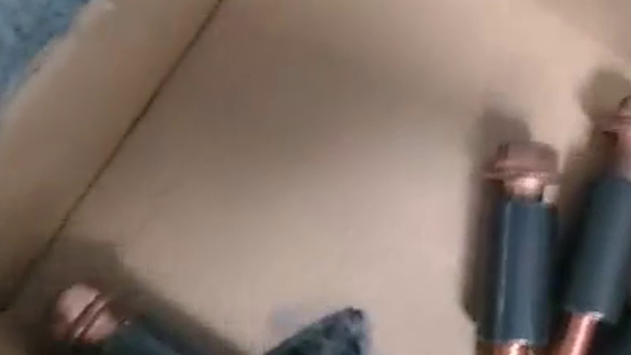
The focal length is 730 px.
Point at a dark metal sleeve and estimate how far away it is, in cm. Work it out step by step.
Location: (618, 207)
Edge pixels: (587, 312), (623, 180)
Span in pixels = sqrt((623 - 587)^2 + (312 - 180)^2) = 137 px
Physical span: about 3.5 cm
Distance = focal length * physical span / span in pixels = 730 * 3.5 / 137 = 18.6 cm
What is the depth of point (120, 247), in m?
0.185
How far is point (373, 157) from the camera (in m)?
0.197
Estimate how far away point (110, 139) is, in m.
0.180
